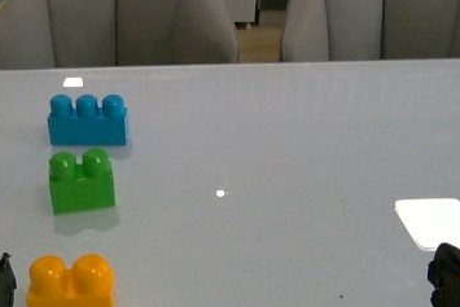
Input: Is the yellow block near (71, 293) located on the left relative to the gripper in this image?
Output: Yes.
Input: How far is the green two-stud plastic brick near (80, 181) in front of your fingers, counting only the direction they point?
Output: 345 millimeters.
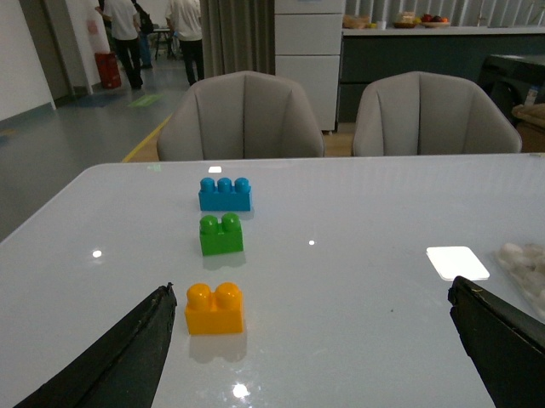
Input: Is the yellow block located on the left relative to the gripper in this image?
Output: Yes.
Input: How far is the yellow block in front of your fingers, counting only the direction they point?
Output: 194 millimeters.
